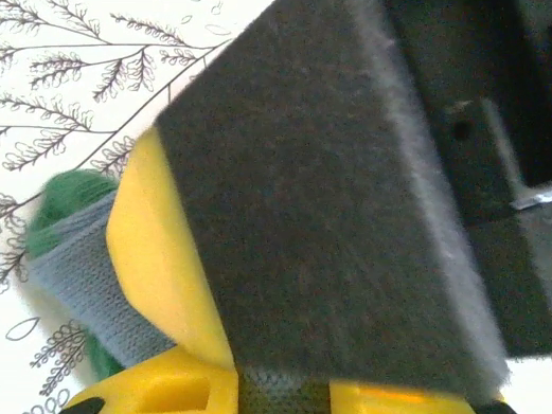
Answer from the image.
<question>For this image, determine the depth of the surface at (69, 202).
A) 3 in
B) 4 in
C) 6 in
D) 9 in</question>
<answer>B</answer>
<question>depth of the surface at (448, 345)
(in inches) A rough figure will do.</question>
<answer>2 in.</answer>
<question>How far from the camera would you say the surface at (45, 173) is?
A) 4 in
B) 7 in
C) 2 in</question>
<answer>A</answer>
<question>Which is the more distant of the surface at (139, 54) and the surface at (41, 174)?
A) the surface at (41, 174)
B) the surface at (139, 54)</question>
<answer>B</answer>
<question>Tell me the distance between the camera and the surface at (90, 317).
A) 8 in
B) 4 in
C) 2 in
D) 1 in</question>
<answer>B</answer>
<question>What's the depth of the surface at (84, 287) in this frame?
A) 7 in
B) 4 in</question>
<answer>B</answer>
